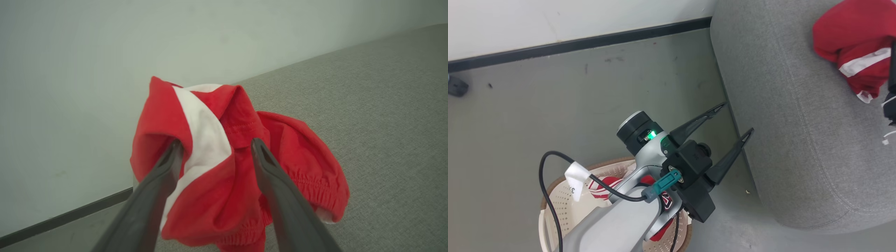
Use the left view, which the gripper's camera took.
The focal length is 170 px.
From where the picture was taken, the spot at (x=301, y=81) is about three hundred nine millimetres away.
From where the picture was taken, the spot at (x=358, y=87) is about two hundred sixty-four millimetres away.
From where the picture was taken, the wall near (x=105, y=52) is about three hundred seven millimetres away.
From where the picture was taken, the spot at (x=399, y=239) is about one hundred twenty-eight millimetres away.
